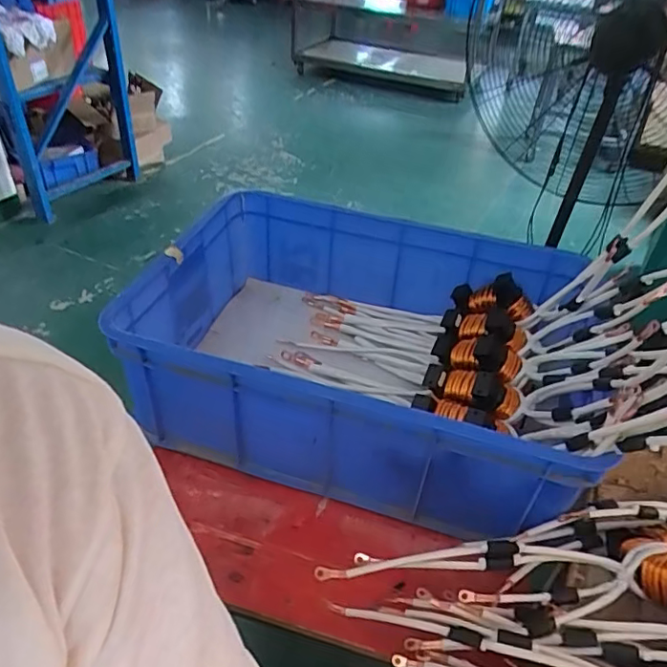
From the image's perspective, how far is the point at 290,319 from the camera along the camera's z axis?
995 millimetres

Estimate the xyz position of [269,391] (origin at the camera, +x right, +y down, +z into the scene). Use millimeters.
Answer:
(-73, 67, 644)

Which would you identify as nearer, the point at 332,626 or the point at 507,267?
the point at 332,626

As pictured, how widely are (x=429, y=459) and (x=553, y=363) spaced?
0.227 meters

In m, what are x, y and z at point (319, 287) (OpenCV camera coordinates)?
(-0.025, -0.085, 1.024)

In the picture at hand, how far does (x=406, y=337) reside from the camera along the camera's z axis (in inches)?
37.15

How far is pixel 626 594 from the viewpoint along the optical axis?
566 mm

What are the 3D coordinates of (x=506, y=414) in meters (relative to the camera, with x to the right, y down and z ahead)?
(0.228, 0.106, 0.734)

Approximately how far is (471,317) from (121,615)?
0.704 metres

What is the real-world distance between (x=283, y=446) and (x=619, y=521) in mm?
409

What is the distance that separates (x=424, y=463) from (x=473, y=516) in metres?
0.097

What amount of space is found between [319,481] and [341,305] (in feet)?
1.215

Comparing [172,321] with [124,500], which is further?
[172,321]

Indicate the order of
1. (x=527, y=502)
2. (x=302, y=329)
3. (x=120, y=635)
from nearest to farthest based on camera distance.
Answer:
1. (x=120, y=635)
2. (x=527, y=502)
3. (x=302, y=329)

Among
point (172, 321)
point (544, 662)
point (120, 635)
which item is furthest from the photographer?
point (172, 321)

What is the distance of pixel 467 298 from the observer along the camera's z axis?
36.00 inches

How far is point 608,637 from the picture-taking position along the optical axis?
1.755ft

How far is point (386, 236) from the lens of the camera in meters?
0.905

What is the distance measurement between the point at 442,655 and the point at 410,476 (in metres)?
0.188

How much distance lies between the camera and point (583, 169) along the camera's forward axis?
1473 mm

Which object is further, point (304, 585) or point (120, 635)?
point (304, 585)

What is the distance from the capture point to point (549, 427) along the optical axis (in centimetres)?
69.2

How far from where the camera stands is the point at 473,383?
0.737 m
